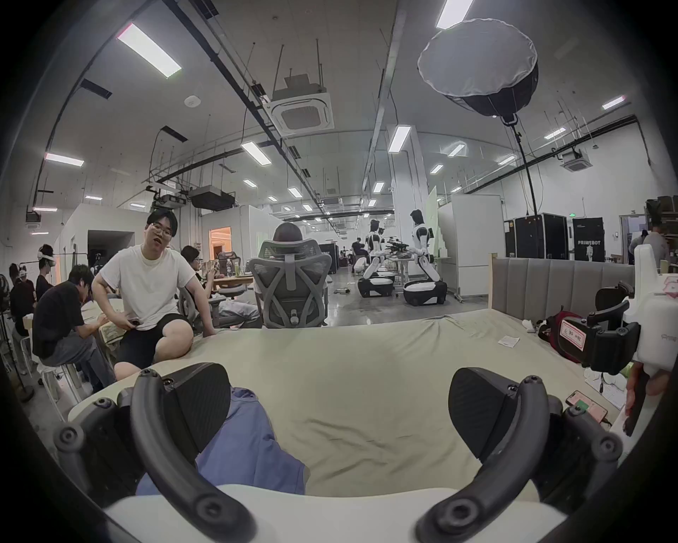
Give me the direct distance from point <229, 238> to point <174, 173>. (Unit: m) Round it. 3.0 metres
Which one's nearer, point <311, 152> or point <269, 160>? point <269, 160>
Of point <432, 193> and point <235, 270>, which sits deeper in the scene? point <432, 193>
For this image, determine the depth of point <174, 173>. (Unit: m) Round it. 4.0 metres
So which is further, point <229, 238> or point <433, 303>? point <229, 238>
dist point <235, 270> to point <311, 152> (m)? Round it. 5.8 metres
